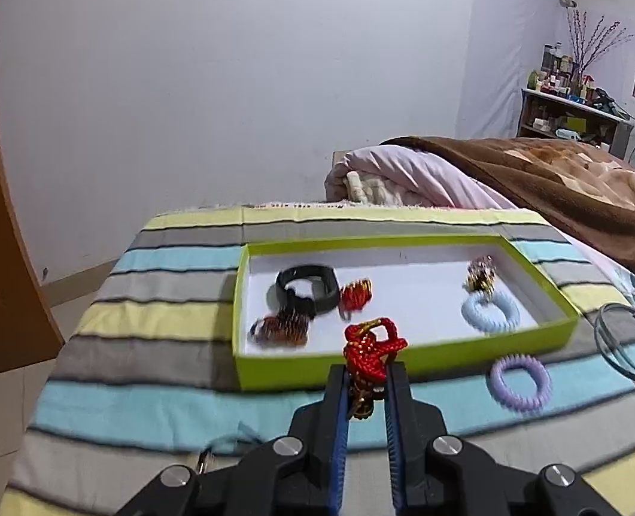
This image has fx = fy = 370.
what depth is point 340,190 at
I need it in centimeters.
About 83 cm.
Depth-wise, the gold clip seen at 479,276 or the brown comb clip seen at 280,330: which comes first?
The brown comb clip.
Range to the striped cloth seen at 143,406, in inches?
About 9 in.
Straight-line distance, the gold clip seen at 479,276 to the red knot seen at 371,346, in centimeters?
About 26 cm.
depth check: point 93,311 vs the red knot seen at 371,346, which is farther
Point 93,311.
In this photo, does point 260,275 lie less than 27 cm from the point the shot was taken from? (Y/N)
N.
